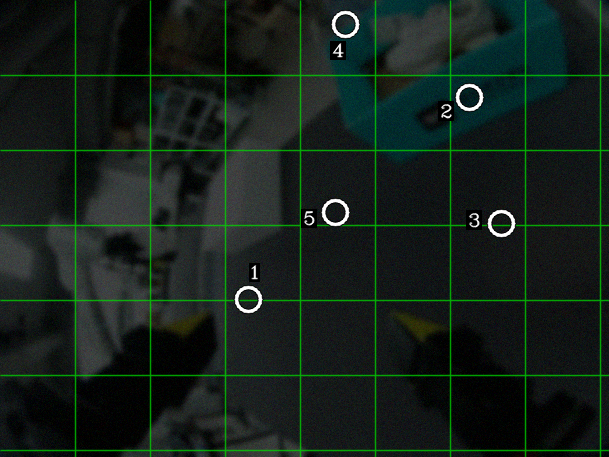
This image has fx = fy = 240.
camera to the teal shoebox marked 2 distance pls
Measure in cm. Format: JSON {"estimate_cm": 24.9}
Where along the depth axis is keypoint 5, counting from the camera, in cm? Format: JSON {"estimate_cm": 56.0}
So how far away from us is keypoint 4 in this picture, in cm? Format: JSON {"estimate_cm": 171.6}
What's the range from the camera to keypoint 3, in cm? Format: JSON {"estimate_cm": 26.9}
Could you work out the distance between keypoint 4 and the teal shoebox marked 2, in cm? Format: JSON {"estimate_cm": 234.6}
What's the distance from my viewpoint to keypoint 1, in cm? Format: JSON {"estimate_cm": 83.5}
